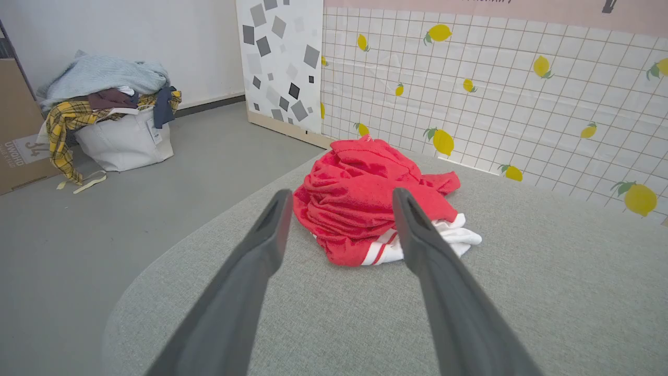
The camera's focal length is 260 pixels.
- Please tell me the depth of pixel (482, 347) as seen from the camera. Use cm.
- 5.2 centimeters
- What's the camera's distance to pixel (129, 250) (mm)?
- 753 millimeters
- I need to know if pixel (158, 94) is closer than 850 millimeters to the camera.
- no
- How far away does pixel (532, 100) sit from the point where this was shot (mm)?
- 766 millimeters
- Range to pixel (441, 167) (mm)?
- 463 millimeters
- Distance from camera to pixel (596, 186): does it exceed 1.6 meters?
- no
